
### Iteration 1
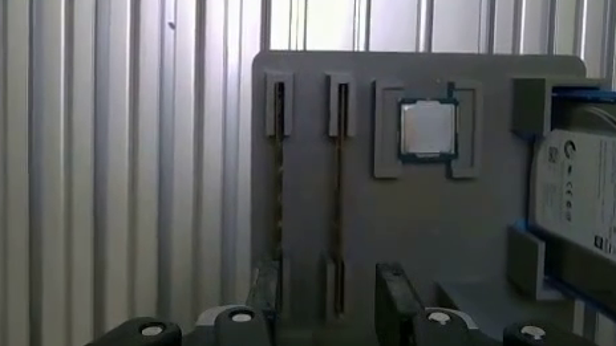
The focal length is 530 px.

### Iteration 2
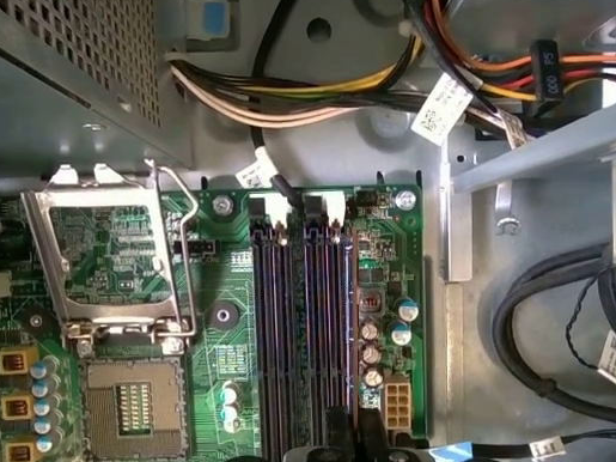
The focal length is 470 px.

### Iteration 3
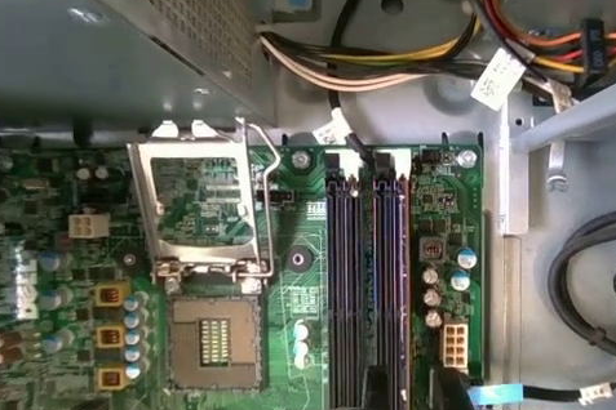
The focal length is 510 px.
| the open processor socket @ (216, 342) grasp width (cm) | 4.0 |
